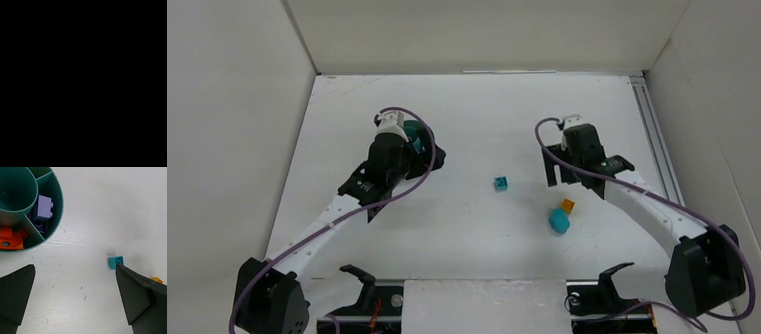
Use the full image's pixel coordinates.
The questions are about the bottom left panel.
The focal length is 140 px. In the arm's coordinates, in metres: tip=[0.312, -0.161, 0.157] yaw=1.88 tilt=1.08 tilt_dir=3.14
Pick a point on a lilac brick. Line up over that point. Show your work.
Lilac brick: at (43, 208)
Going straight down, the gripper lands at: (41, 267)
Gap right in the picture ≈ -0.019 m
Gap up in the picture ≈ 0.087 m
Picture right, in the arm's axes = (cos(yaw), sin(yaw)) = (cos(1.88), sin(1.88)) = (-0.304, 0.953)
Picture up, in the arm's axes = (-sin(yaw), cos(yaw)) = (-0.953, -0.304)
Move = gap right * picture right + gap up * picture up = -0.019 * (-0.304, 0.953) + 0.087 * (-0.953, -0.304) = (-0.077, -0.045) m
Goal = tip + move = (0.312, -0.161) + (-0.077, -0.045) = (0.235, -0.206) m
Length of the move = sqrt((-0.077)^2 + (-0.045)^2) = 0.089 m
Already lined up (within 0.02 m)? 0.089 >= 0.02, so no
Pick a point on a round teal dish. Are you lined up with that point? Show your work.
Round teal dish: at (58, 219)
Going straight down, the gripper lands at: (41, 267)
Gap right in the picture ≈ 0.002 m
Gap up in the picture ≈ 0.071 m
Picture right, in the arm's axes = (cos(yaw), sin(yaw)) = (cos(1.88), sin(1.88)) = (-0.304, 0.953)
Picture up, in the arm's axes = (-sin(yaw), cos(yaw)) = (-0.953, -0.304)
Move = gap right * picture right + gap up * picture up = 0.002 * (-0.304, 0.953) + 0.071 * (-0.953, -0.304) = (-0.068, -0.020) m
Goal = tip + move = (0.312, -0.161) + (-0.068, -0.020) = (0.244, -0.181) m
Length of the move = sqrt((-0.068)^2 + (-0.020)^2) = 0.071 m
Lined up (within 0.02 m)? 0.071 >= 0.02, so no
